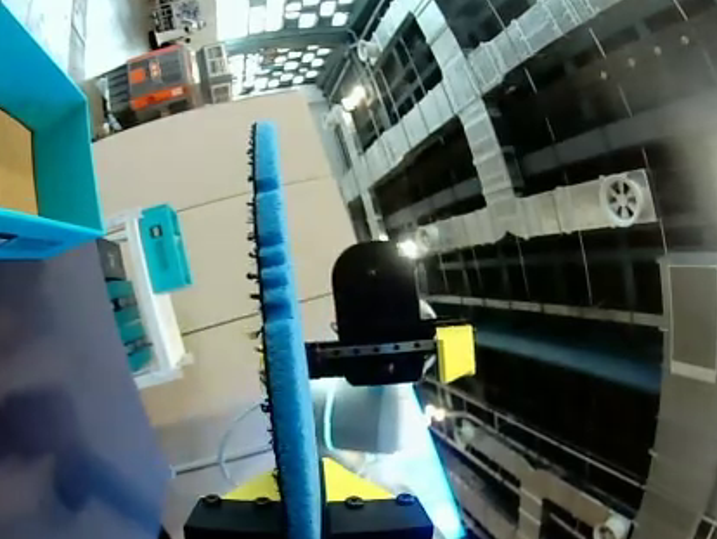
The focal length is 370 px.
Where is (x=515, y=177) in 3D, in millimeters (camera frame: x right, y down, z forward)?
(2184, -1315, 4669)

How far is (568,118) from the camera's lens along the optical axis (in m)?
3.844

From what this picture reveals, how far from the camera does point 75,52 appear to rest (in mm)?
2416

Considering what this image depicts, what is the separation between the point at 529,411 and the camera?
5122 mm

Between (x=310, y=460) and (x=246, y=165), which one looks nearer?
(x=310, y=460)

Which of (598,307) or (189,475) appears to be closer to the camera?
(189,475)

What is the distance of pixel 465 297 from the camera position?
6510mm

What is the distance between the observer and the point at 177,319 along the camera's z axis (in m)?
1.993

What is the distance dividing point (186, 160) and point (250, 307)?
3.647ft

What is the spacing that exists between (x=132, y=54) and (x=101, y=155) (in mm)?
4203

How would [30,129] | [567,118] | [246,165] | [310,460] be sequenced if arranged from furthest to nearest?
[567,118], [246,165], [30,129], [310,460]

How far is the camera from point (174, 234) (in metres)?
1.551

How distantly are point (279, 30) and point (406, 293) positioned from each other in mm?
8316

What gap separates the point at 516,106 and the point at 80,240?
544.0cm

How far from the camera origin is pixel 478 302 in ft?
20.256

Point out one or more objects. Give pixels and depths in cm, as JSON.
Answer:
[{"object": "insole", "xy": [283, 418], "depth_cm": 7.1}]

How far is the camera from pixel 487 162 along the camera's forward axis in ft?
16.216

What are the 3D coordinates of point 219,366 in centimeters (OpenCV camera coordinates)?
(-82.1, 56.5, 199.9)
